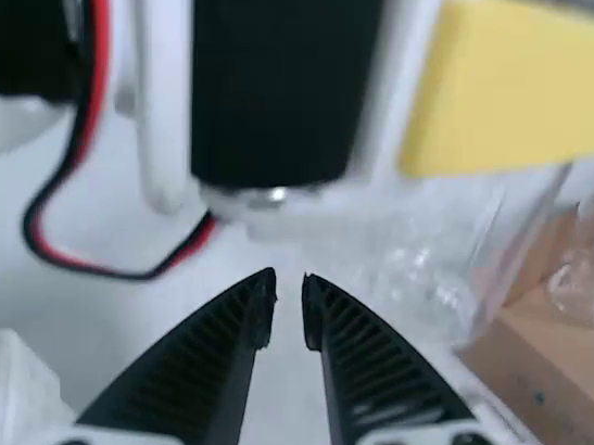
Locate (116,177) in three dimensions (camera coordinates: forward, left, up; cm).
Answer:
(39.4, 14.3, 3.6)

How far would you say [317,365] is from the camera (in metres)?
0.26

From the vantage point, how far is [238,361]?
0.11m

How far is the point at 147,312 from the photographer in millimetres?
293

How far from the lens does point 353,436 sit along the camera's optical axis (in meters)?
0.08

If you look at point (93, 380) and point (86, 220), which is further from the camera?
point (86, 220)

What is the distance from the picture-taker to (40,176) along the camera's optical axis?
40.5 centimetres

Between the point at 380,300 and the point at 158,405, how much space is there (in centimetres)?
21.5

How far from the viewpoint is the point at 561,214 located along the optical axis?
323 millimetres

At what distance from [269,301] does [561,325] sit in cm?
19.5

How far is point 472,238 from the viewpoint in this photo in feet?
1.05

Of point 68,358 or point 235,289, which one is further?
point 68,358

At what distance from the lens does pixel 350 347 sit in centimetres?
10.6

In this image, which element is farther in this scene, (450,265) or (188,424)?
(450,265)

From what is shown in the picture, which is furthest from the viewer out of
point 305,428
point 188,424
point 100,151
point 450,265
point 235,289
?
point 100,151

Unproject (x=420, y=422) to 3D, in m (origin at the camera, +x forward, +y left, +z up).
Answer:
(0.083, -0.021, -0.034)

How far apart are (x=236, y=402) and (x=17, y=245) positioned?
0.977 feet

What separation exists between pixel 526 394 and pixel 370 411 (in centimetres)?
20.3

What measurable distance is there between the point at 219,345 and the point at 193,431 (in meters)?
0.03

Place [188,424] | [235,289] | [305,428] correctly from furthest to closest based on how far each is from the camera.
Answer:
[305,428]
[235,289]
[188,424]

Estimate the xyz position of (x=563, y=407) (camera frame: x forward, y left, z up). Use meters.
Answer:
(0.237, -0.131, -0.091)

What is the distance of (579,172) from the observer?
35.5cm
